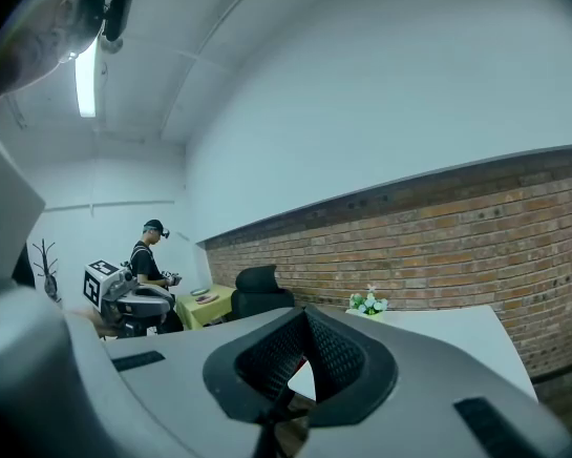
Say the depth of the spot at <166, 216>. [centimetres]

216.6 cm.

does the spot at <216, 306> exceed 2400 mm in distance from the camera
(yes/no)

No.

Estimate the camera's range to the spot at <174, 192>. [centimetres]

228.2 cm.

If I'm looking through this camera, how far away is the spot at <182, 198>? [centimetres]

236.1 cm.

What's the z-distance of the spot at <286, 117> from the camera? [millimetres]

905 mm.

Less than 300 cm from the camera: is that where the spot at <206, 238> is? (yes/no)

Yes.

